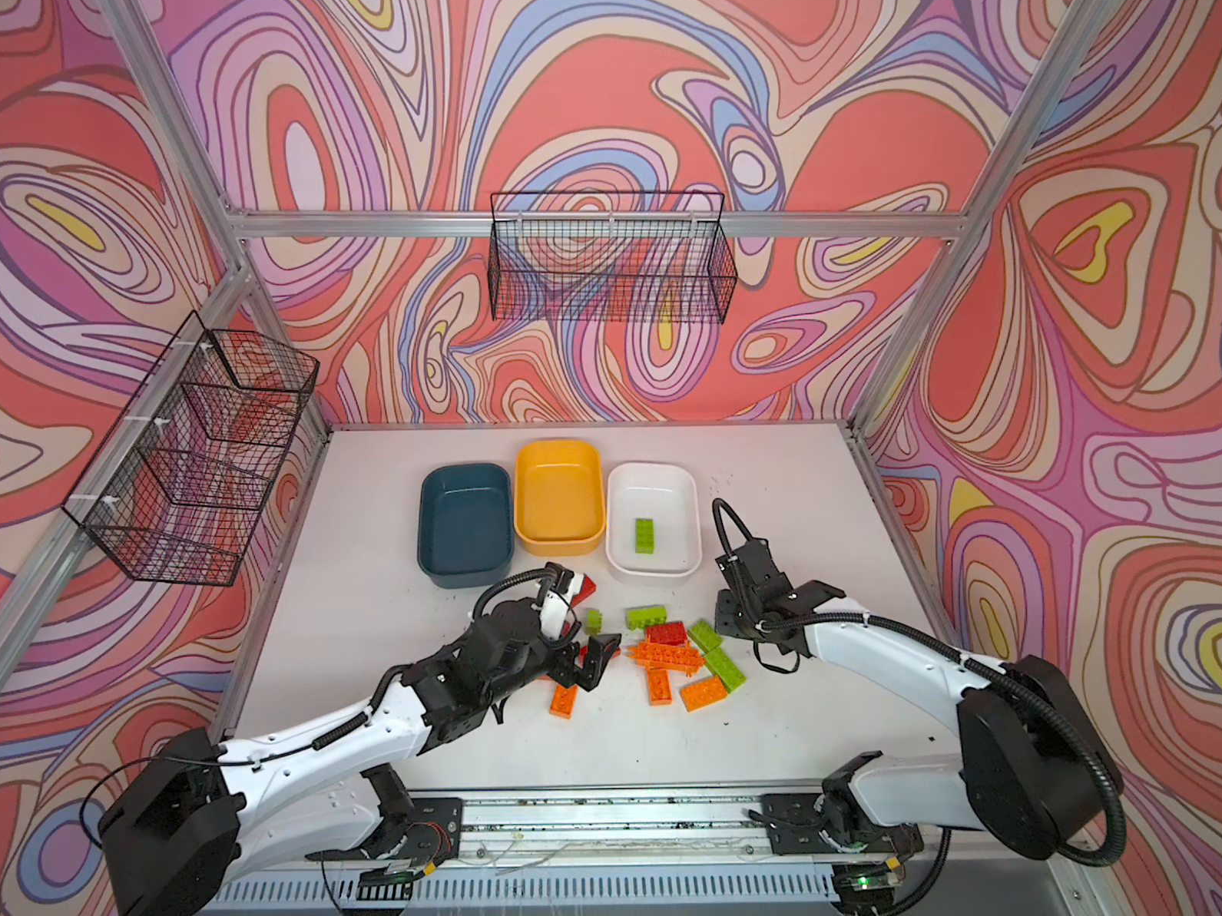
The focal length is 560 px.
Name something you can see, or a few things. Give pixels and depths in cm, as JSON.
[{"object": "green lego brick", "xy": [634, 619], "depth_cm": 93.0}, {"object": "orange lego chassis plate", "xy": [680, 657], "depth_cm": 88.4}, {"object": "orange lego brick", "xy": [696, 696], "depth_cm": 85.1}, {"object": "dark teal plastic bin", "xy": [466, 532], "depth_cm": 109.4}, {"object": "orange lego brick", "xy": [659, 684], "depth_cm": 86.8}, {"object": "aluminium base rail", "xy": [694, 844], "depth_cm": 73.7}]
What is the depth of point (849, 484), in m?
1.156
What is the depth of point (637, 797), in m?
0.782
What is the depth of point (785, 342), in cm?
114.3
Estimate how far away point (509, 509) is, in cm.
101.5
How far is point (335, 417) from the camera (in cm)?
126.8
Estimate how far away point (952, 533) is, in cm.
99.1
